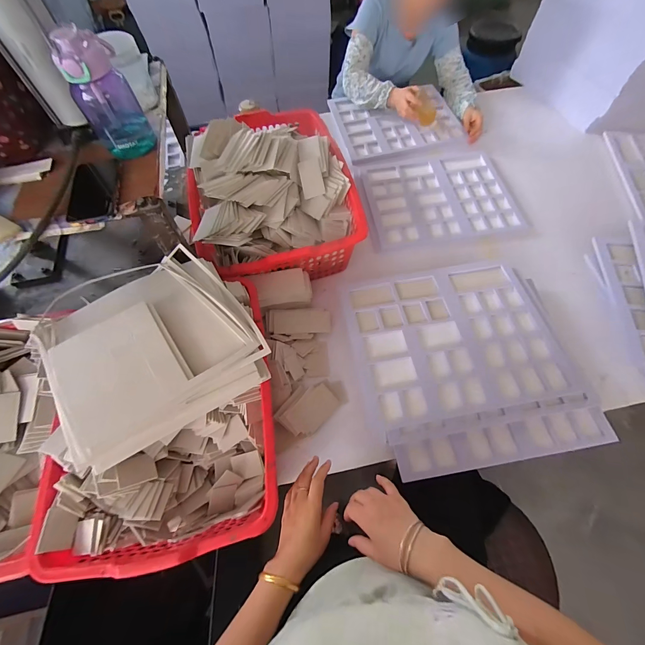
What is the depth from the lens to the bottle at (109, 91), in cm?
51.9
